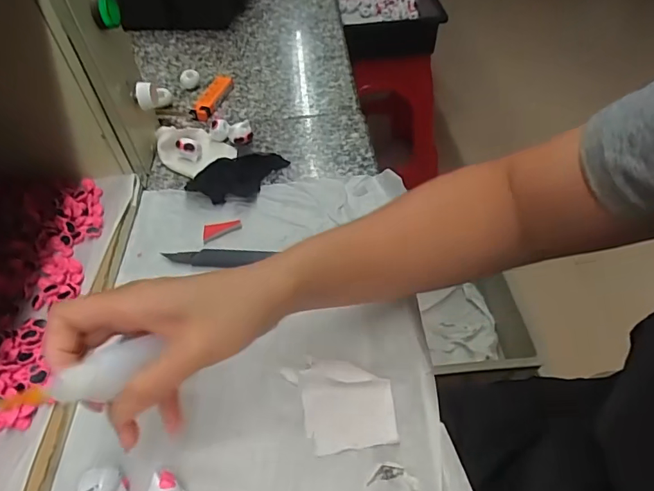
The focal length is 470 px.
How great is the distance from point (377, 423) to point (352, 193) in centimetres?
21.1

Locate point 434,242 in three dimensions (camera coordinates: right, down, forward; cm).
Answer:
(7.1, -0.2, 30.6)

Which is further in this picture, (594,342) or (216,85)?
(594,342)

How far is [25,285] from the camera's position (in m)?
0.358

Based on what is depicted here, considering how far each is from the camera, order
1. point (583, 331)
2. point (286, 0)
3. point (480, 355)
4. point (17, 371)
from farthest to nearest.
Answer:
1. point (480, 355)
2. point (583, 331)
3. point (286, 0)
4. point (17, 371)

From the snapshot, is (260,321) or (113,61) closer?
(260,321)

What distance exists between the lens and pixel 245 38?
0.682 meters

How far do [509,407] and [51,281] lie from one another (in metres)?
0.392

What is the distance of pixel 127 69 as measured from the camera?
0.439 m

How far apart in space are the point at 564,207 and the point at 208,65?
50.2 centimetres

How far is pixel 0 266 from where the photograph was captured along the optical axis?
1.183ft

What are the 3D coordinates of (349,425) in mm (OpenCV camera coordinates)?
(14, 112, 291)

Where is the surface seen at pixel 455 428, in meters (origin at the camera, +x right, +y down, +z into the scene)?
(0.111, 0.158, 0.403)

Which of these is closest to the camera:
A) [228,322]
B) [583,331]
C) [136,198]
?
[228,322]

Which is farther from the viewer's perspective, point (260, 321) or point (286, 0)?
point (286, 0)

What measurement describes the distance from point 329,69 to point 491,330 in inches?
31.00

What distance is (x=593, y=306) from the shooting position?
89.3 centimetres

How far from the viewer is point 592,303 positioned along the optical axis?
89.0 cm

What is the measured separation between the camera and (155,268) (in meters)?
0.390

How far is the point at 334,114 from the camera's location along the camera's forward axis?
0.536 m

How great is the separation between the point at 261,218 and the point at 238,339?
7.69 inches

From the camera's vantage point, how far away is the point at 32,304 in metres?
0.348

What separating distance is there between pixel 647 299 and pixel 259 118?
2.588 ft
